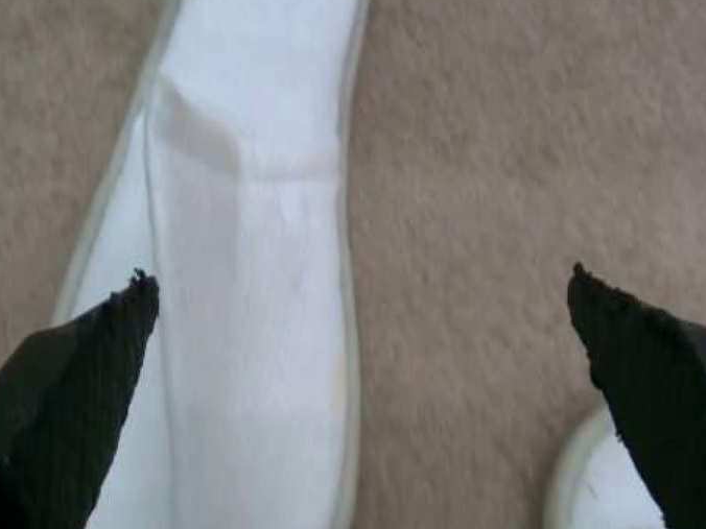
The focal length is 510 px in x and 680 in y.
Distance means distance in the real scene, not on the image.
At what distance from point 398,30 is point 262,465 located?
0.18m

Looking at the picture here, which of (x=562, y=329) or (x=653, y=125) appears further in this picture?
(x=653, y=125)

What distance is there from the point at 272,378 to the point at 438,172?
11.9cm

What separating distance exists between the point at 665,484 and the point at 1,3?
0.909 feet

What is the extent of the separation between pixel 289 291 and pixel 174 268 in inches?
1.64

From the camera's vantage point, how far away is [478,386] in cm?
22.0

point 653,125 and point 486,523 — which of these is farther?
point 653,125

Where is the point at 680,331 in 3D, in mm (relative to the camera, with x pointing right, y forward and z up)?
(62, 98, -10)

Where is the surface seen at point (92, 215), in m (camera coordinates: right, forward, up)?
(-0.104, 0.197, 0.015)

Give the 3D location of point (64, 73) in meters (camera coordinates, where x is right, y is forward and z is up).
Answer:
(-0.127, 0.218, 0.063)

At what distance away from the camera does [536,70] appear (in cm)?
28.8

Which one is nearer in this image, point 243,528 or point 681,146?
point 243,528

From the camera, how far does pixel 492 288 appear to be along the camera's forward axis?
237 mm

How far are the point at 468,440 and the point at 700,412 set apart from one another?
126 millimetres

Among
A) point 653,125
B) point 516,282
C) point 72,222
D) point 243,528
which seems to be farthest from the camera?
point 653,125

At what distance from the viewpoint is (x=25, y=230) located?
0.19 meters

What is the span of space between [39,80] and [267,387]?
0.480ft

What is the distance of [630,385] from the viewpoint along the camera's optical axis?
107 mm

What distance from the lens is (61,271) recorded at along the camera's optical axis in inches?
7.48

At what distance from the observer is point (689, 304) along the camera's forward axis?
0.870 feet

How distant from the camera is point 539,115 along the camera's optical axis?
0.28 metres

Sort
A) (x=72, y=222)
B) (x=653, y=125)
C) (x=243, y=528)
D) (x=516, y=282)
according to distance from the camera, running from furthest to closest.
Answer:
(x=653, y=125)
(x=516, y=282)
(x=72, y=222)
(x=243, y=528)

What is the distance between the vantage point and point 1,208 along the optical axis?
193mm
